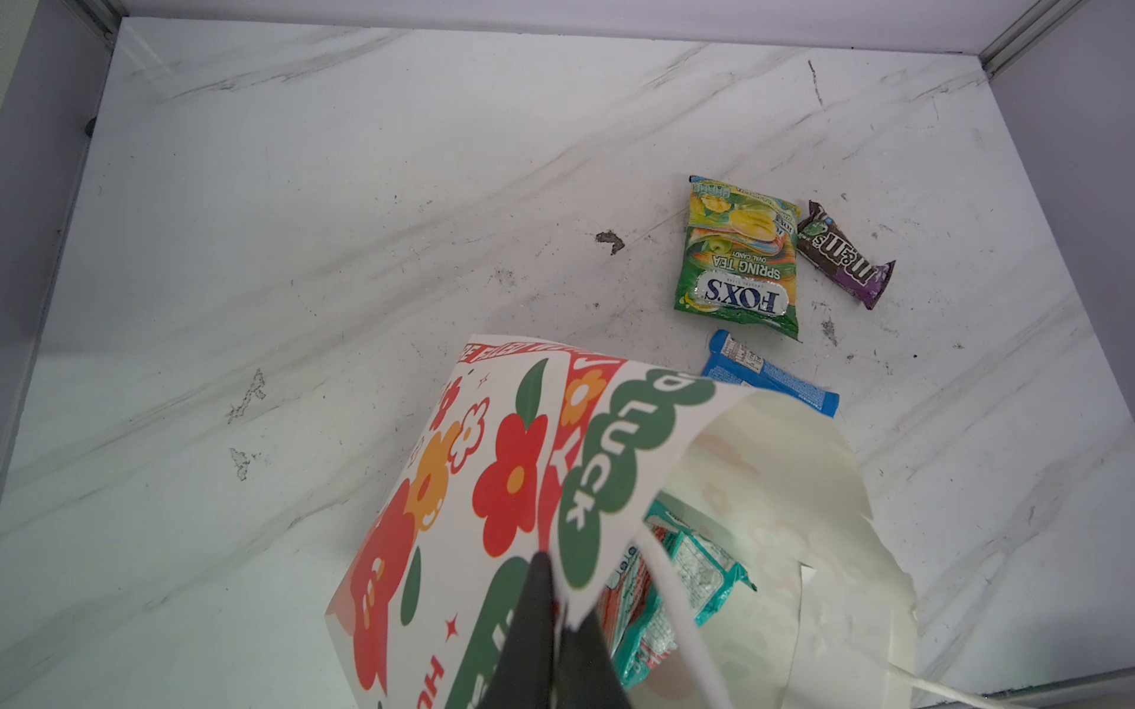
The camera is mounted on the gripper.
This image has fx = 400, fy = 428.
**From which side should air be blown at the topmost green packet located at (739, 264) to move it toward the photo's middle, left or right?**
right

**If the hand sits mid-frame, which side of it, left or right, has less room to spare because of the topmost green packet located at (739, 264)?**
right

